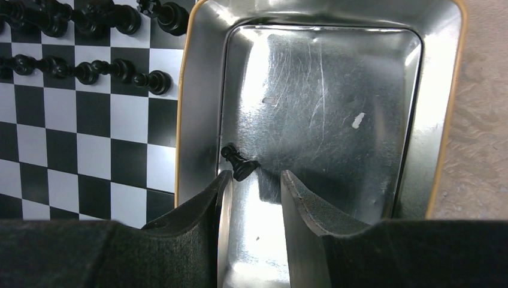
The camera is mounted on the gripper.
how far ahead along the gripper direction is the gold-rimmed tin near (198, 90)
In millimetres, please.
Approx. 36 millimetres.
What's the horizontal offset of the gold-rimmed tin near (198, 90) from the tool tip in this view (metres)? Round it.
0.03 metres left.
